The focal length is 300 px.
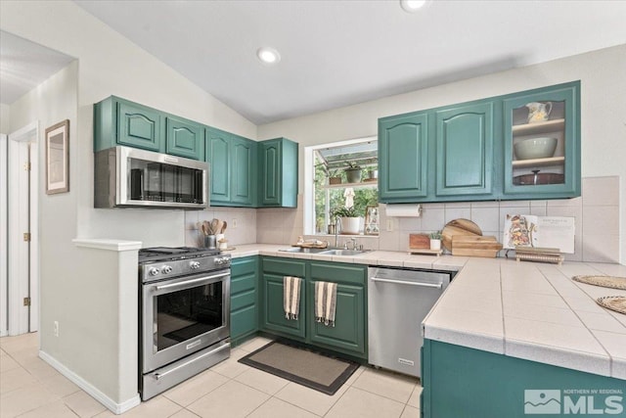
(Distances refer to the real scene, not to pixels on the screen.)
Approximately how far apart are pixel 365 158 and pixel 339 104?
653 mm

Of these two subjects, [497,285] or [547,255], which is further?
[547,255]

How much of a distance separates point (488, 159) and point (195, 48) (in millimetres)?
2668

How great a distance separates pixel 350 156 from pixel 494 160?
1535 mm

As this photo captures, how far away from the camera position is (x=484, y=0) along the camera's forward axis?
1881 millimetres

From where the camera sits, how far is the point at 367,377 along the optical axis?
7.63 ft

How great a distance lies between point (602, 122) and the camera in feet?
7.13

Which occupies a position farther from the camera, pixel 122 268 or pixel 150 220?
pixel 150 220

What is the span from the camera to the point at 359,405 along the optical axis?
197 cm

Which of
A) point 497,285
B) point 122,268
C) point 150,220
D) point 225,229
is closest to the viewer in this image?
point 497,285

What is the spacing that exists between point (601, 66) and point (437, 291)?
6.71 feet

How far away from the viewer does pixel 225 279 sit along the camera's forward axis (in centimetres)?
262

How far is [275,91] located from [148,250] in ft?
6.59

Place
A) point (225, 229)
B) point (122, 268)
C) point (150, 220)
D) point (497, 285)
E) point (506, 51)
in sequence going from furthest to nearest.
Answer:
1. point (225, 229)
2. point (150, 220)
3. point (506, 51)
4. point (122, 268)
5. point (497, 285)

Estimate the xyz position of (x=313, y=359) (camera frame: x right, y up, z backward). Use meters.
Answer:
(0.00, -1.32, -2.59)

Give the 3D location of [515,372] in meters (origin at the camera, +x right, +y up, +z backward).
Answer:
(0.56, -0.45, -0.83)

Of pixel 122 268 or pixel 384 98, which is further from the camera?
pixel 384 98

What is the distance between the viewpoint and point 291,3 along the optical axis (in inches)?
83.5

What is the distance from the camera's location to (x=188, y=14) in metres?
2.32

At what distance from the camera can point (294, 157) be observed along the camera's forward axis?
3588 millimetres

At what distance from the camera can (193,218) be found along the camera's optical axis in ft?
10.4

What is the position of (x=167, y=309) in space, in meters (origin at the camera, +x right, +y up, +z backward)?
(-1.07, -0.74, -2.18)

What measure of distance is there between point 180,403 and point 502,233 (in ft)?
9.01
